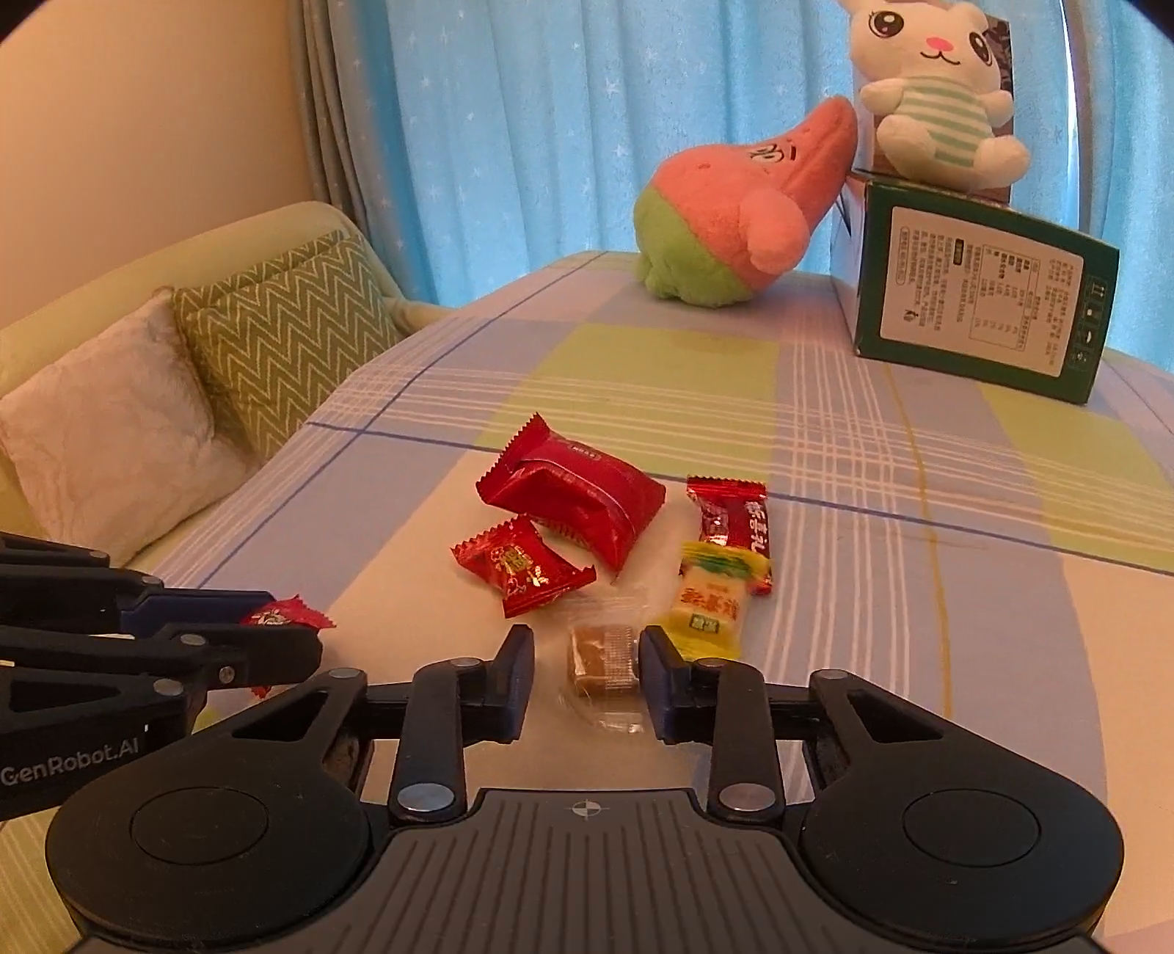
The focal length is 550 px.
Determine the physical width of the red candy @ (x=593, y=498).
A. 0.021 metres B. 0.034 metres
B.
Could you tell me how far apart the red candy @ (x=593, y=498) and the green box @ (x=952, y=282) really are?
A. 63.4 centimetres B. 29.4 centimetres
B.
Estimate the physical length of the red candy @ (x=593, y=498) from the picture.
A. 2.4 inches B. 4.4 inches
A.
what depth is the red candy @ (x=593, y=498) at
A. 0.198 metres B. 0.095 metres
A.
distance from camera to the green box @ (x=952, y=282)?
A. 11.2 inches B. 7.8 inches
A.
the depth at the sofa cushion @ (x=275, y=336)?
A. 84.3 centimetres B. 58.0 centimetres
A.
